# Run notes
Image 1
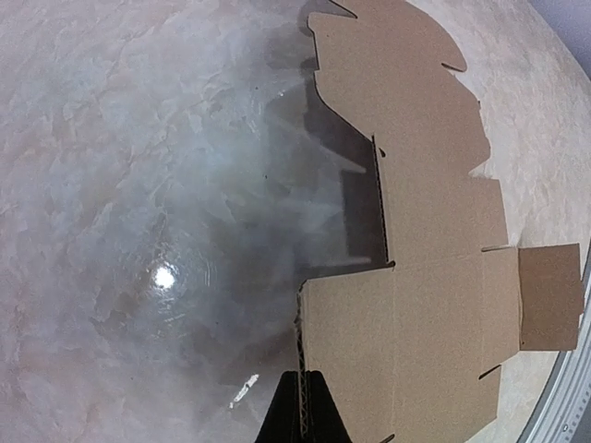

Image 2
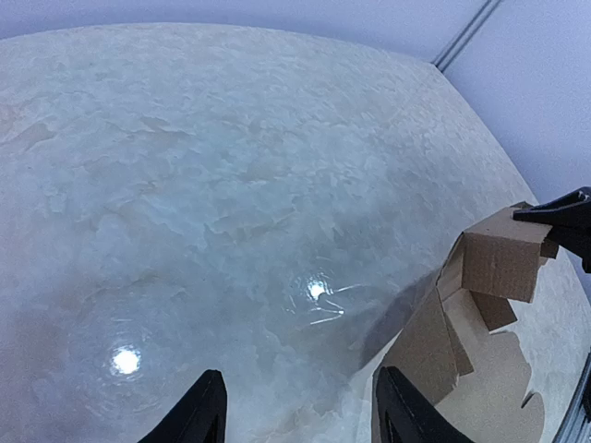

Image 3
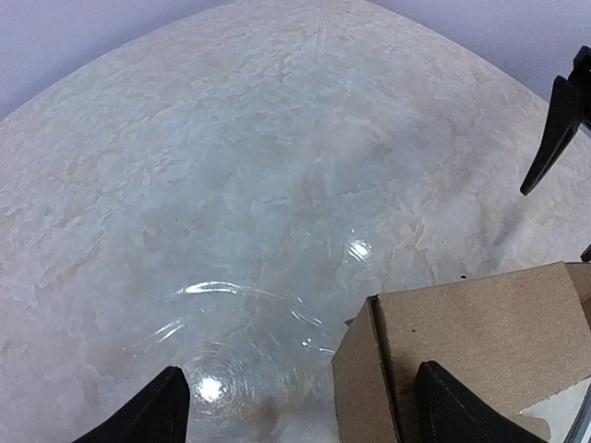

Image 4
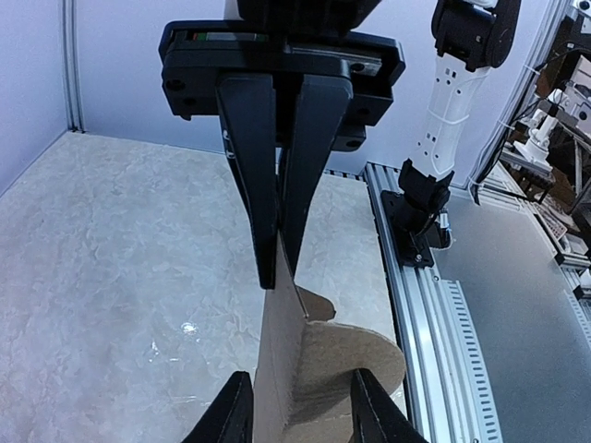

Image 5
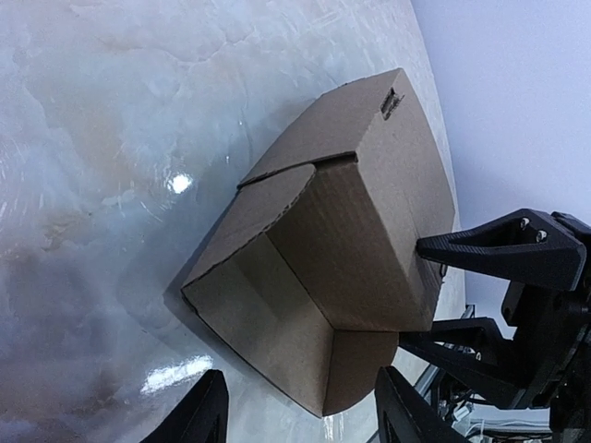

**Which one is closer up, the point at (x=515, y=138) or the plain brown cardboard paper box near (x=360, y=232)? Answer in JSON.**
{"value": "plain brown cardboard paper box near (x=360, y=232)"}

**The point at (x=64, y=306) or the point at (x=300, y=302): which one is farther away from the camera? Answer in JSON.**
{"value": "point at (x=300, y=302)"}

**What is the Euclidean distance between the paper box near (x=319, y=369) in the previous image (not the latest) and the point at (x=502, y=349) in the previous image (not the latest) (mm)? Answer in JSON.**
{"value_mm": 492}

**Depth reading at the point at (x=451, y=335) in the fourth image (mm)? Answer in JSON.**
{"value_mm": 430}

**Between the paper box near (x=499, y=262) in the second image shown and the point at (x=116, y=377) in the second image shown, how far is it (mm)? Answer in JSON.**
{"value_mm": 253}

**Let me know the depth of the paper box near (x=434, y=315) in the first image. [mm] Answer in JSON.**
{"value_mm": 180}

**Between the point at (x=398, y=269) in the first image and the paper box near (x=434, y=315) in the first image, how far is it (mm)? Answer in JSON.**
{"value_mm": 43}

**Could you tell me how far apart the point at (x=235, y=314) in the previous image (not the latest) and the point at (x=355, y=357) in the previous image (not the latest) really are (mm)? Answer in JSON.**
{"value_mm": 329}

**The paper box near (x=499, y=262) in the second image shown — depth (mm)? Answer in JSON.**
{"value_mm": 189}

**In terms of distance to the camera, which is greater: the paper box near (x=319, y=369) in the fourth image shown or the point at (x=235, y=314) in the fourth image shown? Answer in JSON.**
{"value": "point at (x=235, y=314) in the fourth image shown"}

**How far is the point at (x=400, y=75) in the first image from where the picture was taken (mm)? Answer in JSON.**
{"value_mm": 201}

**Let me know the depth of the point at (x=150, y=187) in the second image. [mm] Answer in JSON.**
{"value_mm": 233}

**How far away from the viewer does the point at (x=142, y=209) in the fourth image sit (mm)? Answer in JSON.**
{"value_mm": 494}

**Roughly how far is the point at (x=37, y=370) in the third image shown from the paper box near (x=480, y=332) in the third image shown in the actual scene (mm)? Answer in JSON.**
{"value_mm": 280}

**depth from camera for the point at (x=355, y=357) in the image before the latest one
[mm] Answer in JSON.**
{"value_mm": 90}

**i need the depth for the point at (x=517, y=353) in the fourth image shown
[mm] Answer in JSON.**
{"value_mm": 420}

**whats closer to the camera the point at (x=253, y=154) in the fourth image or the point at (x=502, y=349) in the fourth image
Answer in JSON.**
{"value": "point at (x=253, y=154) in the fourth image"}

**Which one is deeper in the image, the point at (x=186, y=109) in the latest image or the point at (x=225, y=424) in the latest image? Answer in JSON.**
{"value": "point at (x=186, y=109) in the latest image"}

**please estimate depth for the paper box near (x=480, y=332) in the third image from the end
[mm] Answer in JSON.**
{"value_mm": 106}

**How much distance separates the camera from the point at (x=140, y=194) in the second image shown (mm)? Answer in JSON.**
{"value_mm": 226}

